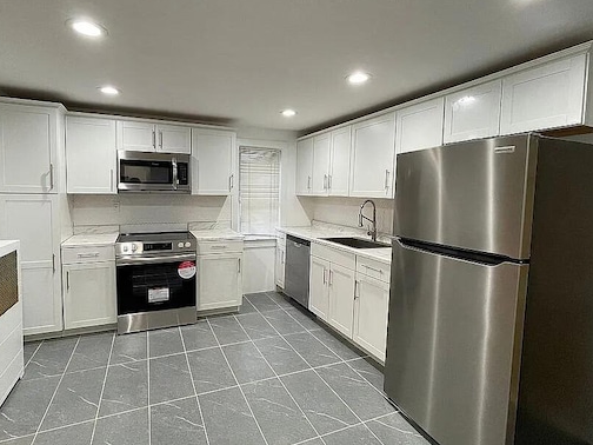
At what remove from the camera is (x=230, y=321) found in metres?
3.57

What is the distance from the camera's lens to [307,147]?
4.35 metres

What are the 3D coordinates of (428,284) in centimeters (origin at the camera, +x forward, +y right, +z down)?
(199, 77, 36)

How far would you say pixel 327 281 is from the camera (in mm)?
3390

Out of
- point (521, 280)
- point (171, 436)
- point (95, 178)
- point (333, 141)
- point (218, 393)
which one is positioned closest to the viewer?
point (521, 280)

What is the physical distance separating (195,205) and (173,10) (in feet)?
9.28

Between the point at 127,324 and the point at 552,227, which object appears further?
the point at 127,324

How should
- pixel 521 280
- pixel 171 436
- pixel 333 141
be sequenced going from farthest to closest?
pixel 333 141 > pixel 171 436 > pixel 521 280

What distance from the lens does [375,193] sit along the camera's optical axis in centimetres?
316

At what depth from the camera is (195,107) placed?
3.22 m

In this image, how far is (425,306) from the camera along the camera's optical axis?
2.02 m

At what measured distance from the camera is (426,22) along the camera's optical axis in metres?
1.61

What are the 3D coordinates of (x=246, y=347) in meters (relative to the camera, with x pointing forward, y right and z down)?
(3.01, -0.50, 1.19)

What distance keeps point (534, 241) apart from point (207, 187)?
10.2 feet

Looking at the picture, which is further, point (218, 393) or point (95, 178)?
point (95, 178)

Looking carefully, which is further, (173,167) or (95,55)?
(173,167)

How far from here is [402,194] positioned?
2.21 meters

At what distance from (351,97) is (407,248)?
1.56m

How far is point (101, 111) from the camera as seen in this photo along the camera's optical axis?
3.28 m

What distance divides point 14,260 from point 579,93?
3728 mm

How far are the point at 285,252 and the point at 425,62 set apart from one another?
2.80 m

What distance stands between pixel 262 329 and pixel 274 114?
7.87ft

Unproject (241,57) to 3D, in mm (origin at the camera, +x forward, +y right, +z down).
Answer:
(1963, -364, -1074)
